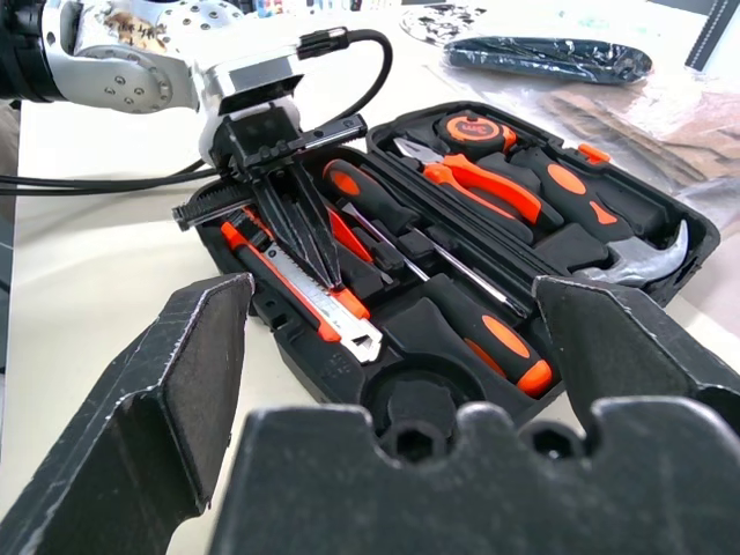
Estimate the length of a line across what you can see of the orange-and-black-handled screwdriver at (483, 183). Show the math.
True size ≈ 14.2 cm
Edges: (395, 144), (562, 218)
Apparent size = √((562 - 395)² + (218 - 144)²) = 183 px
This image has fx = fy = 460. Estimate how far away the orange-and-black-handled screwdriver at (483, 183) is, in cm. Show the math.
Depth = focal length · true size / apparent size = 460 · 14.2 / 183 = 35.7 cm
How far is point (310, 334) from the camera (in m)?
0.238
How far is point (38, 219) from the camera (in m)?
0.324
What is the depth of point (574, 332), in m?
0.086
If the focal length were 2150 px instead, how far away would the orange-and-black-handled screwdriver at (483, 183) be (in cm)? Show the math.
Depth = focal length · true size / apparent size = 2150 · 14.2 / 183 = 166.8 cm
